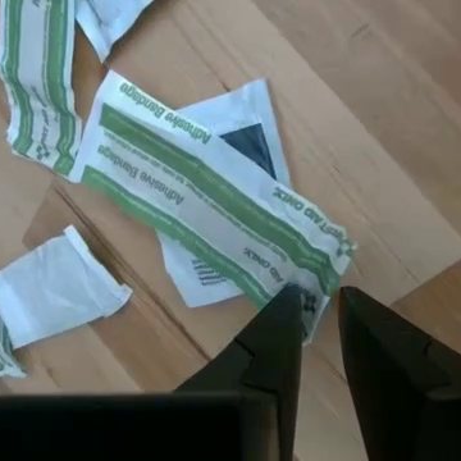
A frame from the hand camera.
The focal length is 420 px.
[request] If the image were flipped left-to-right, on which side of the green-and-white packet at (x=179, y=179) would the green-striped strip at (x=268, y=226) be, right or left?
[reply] left
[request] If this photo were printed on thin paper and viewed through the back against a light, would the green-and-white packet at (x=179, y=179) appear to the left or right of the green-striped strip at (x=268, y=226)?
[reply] right
